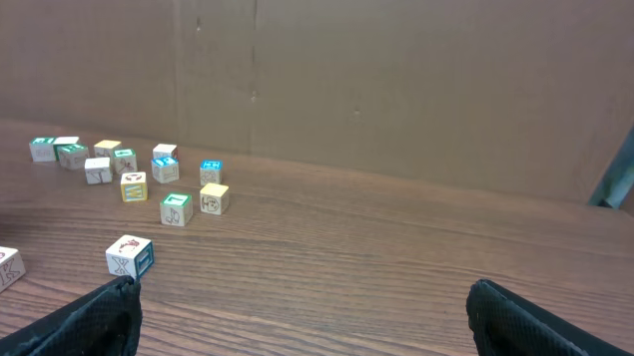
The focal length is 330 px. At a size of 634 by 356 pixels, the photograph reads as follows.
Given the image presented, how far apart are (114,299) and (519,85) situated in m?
0.638

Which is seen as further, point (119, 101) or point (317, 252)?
point (119, 101)

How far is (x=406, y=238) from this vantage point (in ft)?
1.475

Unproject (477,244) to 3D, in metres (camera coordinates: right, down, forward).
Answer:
(0.228, 0.095, 0.460)

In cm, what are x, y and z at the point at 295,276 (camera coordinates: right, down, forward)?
(-2.4, 10.9, 35.8)

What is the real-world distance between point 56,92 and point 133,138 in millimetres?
173

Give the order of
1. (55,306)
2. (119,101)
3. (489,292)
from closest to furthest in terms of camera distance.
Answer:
(489,292), (55,306), (119,101)

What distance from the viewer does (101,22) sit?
0.564 meters

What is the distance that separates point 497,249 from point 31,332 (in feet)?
1.650

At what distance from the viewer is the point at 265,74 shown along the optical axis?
571mm

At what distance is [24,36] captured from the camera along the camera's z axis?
1.948 ft

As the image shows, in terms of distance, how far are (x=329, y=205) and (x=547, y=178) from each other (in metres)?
0.437

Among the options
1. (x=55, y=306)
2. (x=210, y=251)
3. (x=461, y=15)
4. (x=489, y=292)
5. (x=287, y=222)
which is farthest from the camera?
(x=461, y=15)

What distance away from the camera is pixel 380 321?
317mm

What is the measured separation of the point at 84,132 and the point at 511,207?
83.4 centimetres

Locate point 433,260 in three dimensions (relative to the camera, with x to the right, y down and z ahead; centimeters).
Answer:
(14.9, 10.6, 41.4)

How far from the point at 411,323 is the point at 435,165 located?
0.371 m

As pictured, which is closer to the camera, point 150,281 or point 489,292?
point 489,292

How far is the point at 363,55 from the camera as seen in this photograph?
54.4 centimetres

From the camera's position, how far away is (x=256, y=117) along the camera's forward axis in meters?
0.608

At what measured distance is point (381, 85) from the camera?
0.563 m

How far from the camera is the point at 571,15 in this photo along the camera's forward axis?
49.8 centimetres

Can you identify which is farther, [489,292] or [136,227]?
[136,227]
